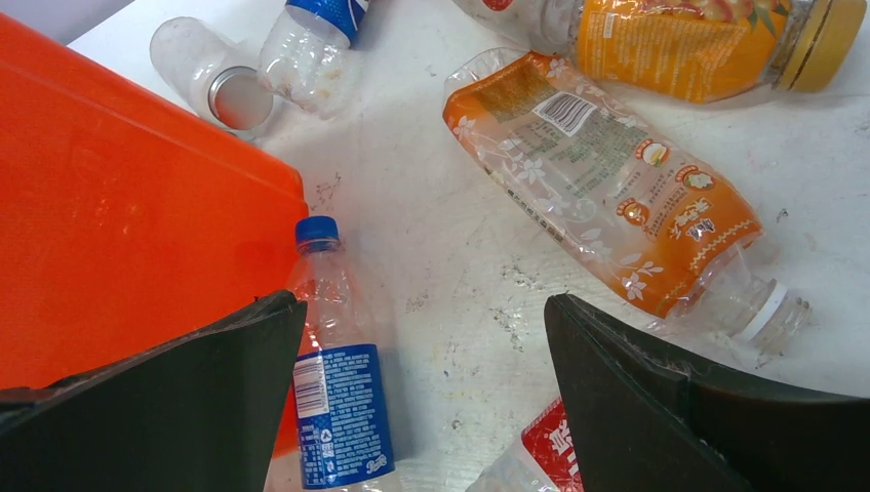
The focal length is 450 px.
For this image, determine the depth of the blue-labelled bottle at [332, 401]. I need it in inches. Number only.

10.2

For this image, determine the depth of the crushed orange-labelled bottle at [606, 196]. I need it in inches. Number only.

8.6

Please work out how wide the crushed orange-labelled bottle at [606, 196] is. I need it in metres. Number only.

0.069

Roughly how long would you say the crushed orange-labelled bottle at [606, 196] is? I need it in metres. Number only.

0.213

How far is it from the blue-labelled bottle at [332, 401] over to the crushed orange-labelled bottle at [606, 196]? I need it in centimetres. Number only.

18.8

